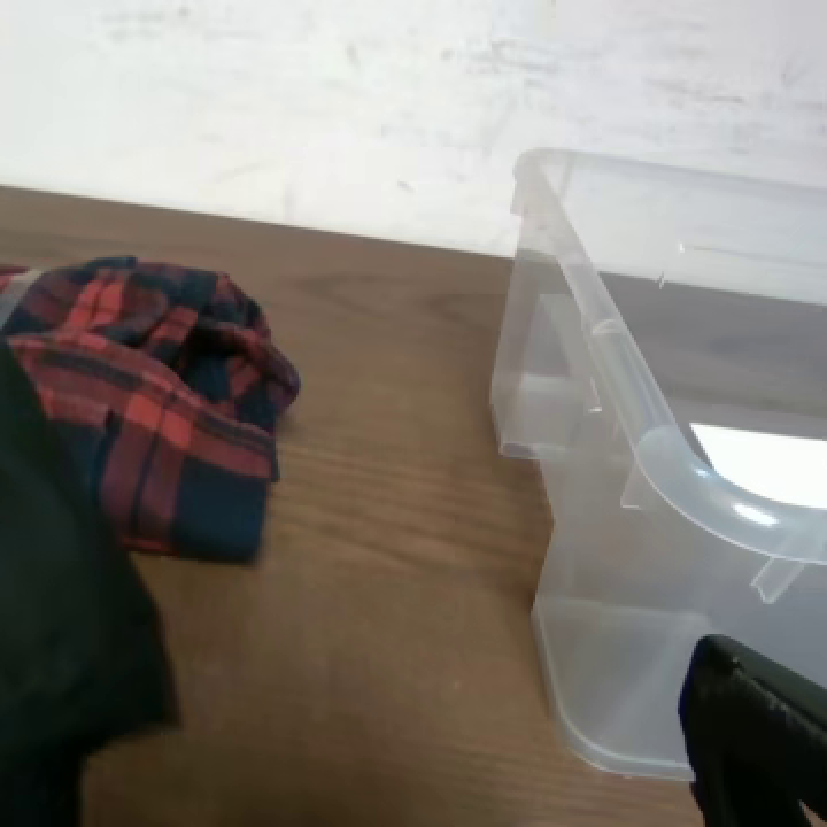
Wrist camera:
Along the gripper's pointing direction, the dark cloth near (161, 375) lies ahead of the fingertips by 8.5 inches.
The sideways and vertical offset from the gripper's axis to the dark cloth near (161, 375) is 2.5 inches to the left and 2.0 inches down.
